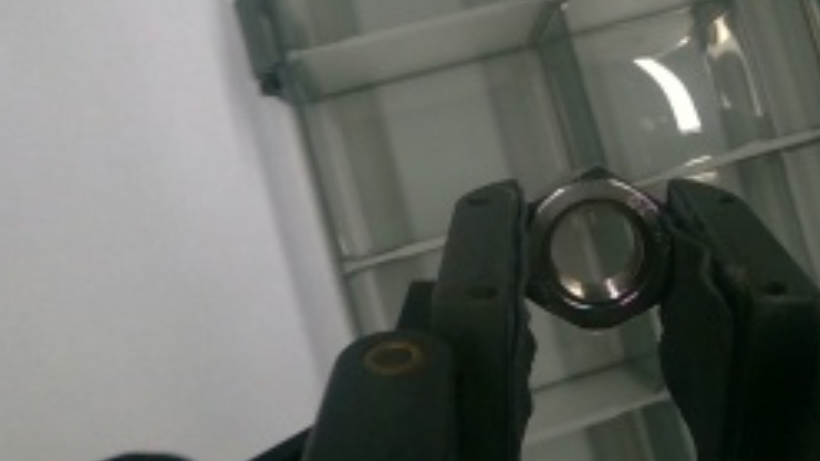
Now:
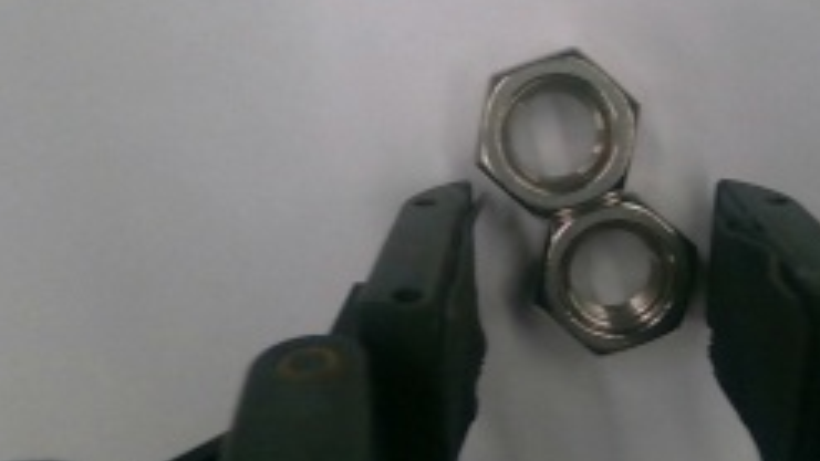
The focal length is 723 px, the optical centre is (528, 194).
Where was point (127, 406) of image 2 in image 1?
out of view
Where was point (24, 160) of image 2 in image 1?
out of view
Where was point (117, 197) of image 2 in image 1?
out of view
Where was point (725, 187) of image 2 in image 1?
on the gripper
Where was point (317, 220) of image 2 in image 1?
out of view
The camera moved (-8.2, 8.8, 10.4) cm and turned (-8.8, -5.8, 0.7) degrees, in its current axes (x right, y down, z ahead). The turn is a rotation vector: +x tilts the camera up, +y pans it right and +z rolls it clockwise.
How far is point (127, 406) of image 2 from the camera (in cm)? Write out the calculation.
In image 1: out of view, so can't triangulate
Estimated depth ≈ 10.8 cm
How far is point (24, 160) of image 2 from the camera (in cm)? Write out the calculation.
In image 1: out of view, so can't triangulate
Estimated depth ≈ 10.4 cm
